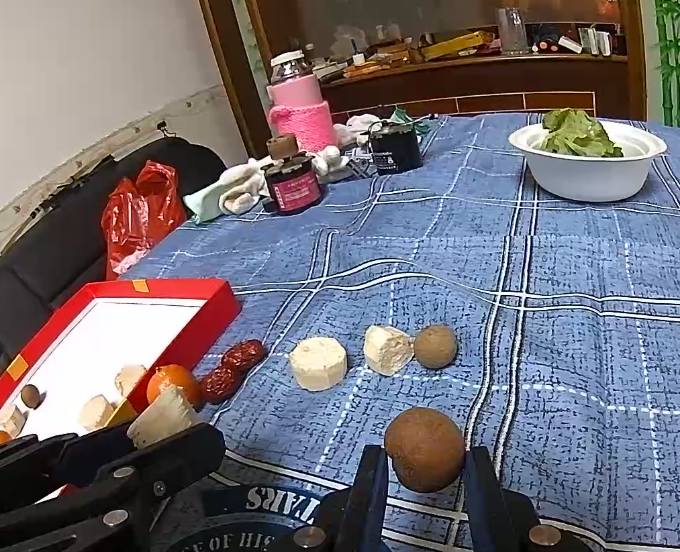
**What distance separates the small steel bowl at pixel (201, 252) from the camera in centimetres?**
No small steel bowl in this image.

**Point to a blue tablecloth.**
(647, 360)

